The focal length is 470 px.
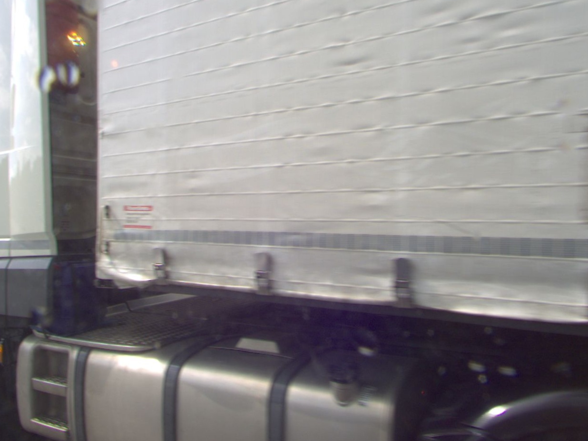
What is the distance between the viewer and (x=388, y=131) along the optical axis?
59.9 inches

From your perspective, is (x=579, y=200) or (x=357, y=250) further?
(x=357, y=250)

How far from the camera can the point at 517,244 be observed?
1.48 meters

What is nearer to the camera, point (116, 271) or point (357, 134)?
point (357, 134)

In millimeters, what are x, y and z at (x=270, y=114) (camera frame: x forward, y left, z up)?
(1783, 93, 387)

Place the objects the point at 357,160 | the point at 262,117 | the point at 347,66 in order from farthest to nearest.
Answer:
the point at 262,117
the point at 347,66
the point at 357,160

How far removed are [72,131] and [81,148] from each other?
0.28m

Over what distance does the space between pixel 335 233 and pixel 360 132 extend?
341 mm

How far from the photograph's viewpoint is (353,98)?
158cm

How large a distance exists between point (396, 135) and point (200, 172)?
2.96ft

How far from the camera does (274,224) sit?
1.70 m

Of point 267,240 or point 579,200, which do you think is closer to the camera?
point 579,200

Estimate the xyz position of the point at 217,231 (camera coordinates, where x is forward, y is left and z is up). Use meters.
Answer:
(1.91, 0.32, -0.05)

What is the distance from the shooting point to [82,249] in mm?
2342

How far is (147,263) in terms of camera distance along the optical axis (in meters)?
2.09

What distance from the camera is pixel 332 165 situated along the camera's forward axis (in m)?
1.61

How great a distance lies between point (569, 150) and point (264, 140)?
0.99m

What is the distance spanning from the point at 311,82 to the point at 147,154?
90 centimetres

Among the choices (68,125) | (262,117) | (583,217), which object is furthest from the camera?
(68,125)

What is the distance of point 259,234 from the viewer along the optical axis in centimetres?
180

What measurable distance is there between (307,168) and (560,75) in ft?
2.47

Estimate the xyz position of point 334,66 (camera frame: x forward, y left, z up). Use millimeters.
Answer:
(1575, -133, 493)

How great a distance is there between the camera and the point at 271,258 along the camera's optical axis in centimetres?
167
